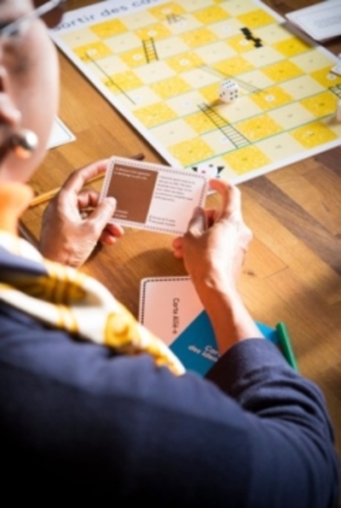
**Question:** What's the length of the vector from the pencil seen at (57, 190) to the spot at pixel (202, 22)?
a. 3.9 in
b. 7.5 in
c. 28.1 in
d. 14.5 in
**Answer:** d

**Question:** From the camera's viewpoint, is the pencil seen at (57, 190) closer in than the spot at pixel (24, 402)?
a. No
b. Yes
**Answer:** a

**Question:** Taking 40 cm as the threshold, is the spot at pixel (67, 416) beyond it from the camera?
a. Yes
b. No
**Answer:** a

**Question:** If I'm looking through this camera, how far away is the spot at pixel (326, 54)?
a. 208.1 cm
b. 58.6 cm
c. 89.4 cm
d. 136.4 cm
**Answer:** d

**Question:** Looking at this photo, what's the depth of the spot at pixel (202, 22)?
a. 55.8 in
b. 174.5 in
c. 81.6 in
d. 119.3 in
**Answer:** a

